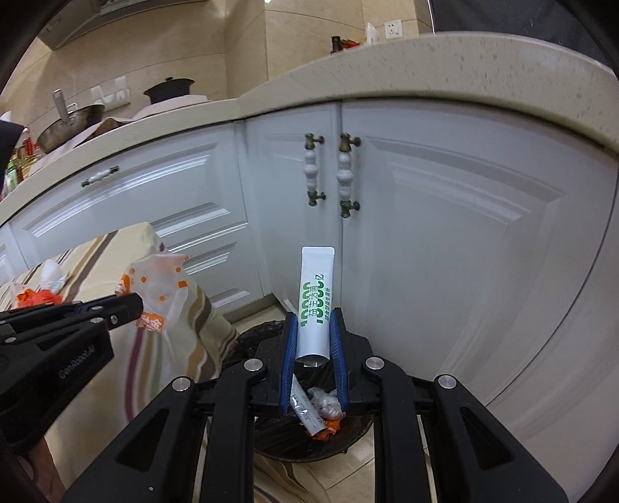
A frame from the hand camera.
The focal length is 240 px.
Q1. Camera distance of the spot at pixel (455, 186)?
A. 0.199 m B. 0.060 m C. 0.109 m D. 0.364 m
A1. A

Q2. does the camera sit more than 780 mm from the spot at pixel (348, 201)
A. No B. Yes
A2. A

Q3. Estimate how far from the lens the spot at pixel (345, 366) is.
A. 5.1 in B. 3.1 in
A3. B

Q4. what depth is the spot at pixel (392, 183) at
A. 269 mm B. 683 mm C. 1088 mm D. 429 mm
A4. A

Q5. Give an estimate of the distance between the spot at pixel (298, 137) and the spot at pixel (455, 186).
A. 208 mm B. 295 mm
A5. B

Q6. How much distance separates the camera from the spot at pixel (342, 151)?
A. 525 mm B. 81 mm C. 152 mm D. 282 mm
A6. D

